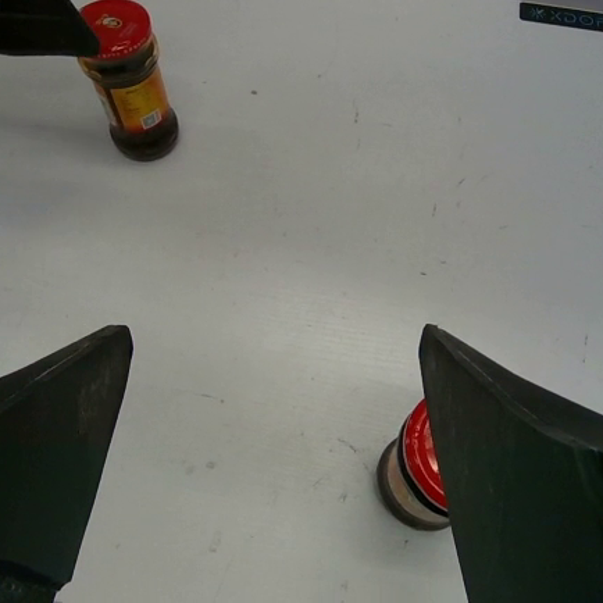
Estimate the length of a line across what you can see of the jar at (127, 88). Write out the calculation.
Physical span ≈ 14.2 cm
Opposite edges: (104, 0), (147, 160)
Span in the image = √((147 - 104)² + (160 - 0)²) = 166 px
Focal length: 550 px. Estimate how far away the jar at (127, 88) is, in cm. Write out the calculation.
Distance = focal length × physical span / span in the image = 550 × 14.2 / 166 = 47.0 cm
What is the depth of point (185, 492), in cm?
39.2
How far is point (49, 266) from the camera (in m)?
0.479
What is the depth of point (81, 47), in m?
0.369
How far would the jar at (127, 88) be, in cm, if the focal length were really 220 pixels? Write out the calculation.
Distance = focal length × physical span / span in the image = 220 × 14.2 / 166 = 18.8 cm
